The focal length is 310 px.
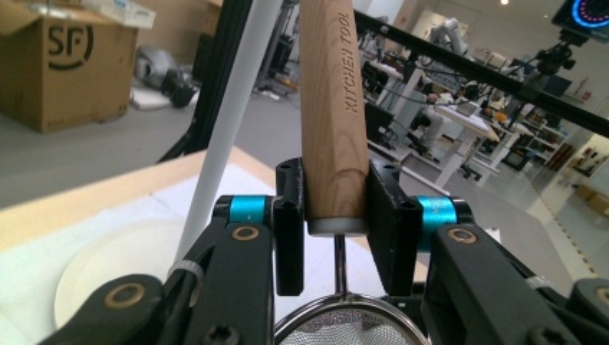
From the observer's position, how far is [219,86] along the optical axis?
1.189 metres

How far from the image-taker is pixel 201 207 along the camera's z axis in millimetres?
305

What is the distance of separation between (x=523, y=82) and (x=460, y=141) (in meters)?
2.432

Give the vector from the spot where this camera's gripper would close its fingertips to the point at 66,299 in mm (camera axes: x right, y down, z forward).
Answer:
(-224, 107, 165)

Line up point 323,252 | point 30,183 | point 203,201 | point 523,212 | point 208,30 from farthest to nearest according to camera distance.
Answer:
point 523,212 → point 208,30 → point 30,183 → point 323,252 → point 203,201

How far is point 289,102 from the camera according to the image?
3409 millimetres

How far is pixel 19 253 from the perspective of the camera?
0.309 meters

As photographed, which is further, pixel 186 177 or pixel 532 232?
pixel 532 232

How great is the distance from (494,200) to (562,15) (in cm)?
346.0

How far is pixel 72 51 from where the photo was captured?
1.380 meters

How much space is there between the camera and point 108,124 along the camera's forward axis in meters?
1.724

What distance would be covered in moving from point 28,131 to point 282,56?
3001 millimetres

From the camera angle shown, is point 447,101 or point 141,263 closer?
point 141,263

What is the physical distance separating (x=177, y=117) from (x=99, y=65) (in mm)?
619

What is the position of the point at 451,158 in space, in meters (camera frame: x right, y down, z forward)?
(1.466, -0.135, 3.105)

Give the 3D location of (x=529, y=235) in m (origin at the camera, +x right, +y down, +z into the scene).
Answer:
(2.294, 0.640, 3.161)

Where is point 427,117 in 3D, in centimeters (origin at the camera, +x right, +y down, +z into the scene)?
(137.0, -61.8, 348.4)

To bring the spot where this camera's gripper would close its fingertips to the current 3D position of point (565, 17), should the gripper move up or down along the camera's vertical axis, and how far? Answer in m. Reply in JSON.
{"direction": "up", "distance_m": 0.361}

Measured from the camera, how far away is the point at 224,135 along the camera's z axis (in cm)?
27.2

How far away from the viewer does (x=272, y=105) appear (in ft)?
10.165

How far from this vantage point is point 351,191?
3.47 inches

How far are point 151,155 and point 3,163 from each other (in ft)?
1.862

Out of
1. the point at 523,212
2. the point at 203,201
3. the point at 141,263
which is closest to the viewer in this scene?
the point at 203,201

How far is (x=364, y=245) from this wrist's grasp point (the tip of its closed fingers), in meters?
0.469

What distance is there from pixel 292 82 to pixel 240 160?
135.13 inches

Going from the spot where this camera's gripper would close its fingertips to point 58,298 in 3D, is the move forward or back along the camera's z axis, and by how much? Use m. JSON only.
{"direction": "forward", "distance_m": 0.163}

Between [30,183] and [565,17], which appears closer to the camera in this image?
[565,17]
